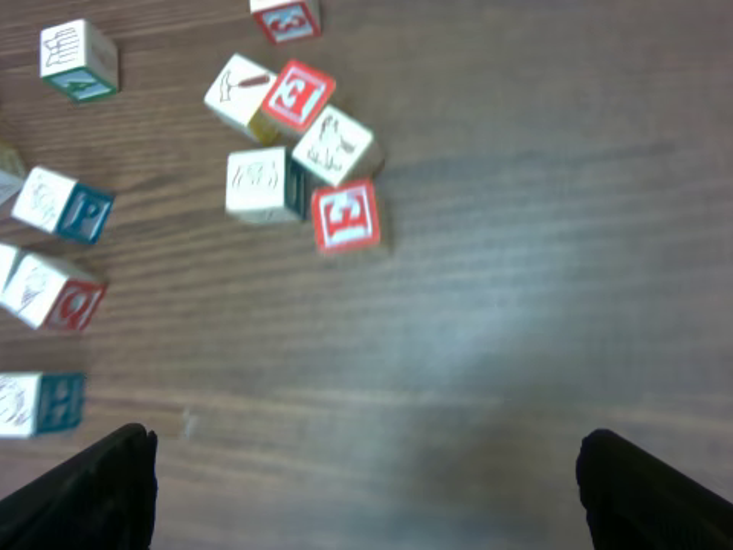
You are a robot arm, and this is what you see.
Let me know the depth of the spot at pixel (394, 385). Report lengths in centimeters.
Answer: 23.8 cm.
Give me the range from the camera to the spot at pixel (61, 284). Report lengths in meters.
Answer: 0.255 m.
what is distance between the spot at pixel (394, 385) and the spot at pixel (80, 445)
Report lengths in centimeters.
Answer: 17.6 cm.
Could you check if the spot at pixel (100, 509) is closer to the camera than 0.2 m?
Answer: Yep.
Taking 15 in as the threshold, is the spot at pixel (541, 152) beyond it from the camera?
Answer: Nope.
